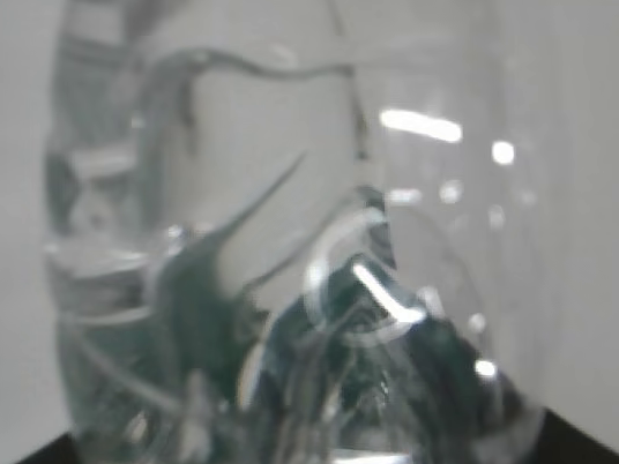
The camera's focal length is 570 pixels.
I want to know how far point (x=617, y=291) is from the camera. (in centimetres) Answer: About 29.6 cm.
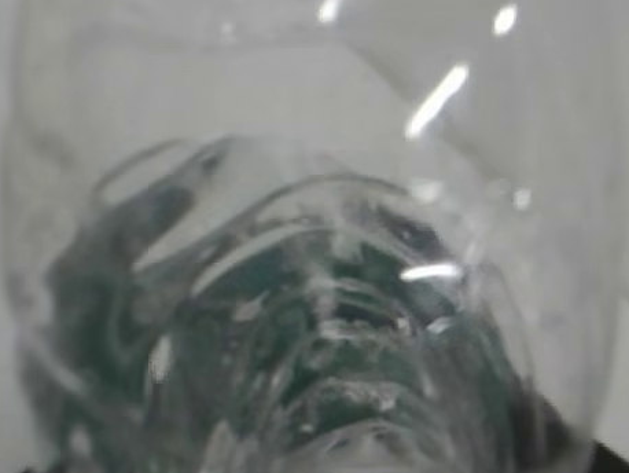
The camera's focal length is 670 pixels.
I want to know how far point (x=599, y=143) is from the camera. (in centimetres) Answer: About 46.6 cm.
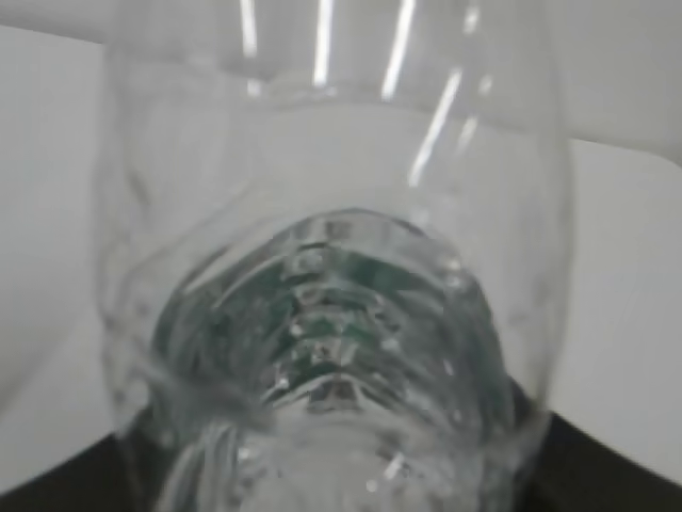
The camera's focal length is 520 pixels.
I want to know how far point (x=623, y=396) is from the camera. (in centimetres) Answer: About 30.3 cm.
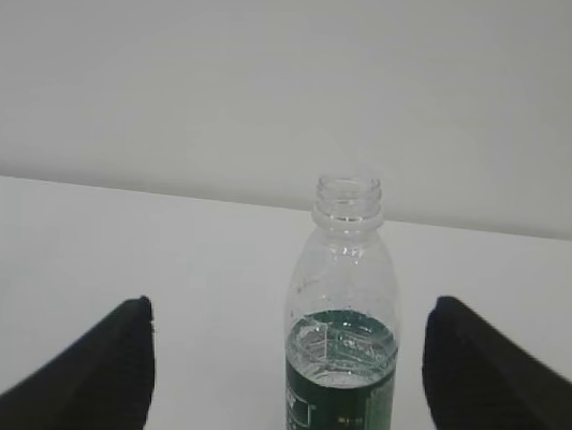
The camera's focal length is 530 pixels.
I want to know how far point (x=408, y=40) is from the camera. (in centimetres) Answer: About 47.9 cm.
